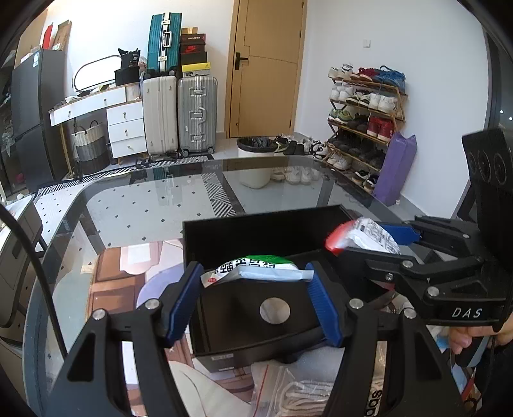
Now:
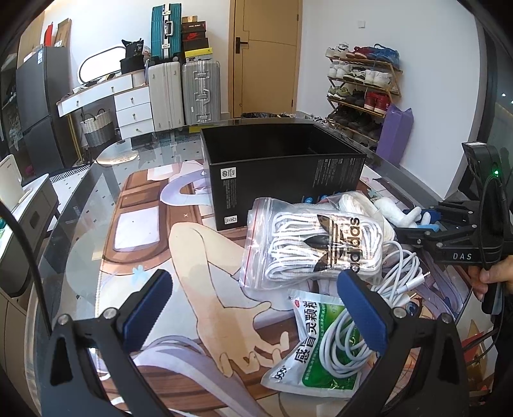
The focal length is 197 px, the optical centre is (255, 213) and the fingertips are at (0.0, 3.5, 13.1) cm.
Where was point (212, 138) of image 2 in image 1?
[192, 232]
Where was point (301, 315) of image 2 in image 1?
out of view
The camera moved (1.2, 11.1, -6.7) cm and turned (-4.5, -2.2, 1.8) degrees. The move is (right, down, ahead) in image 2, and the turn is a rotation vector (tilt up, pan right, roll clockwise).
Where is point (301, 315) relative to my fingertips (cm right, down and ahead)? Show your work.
In image 1: out of view, so can't triangulate
Estimated depth ~ 11.9 cm
Right of the camera ~ 3.1 cm
Down from the camera ~ 7.0 cm
Offset = (right, down, depth) - fingertips = (3.1, 7.0, 11.9) - (0.0, 3.5, 13.1) = (3.1, 3.5, -1.2) cm
Would the fingertips close on that exact spot? no
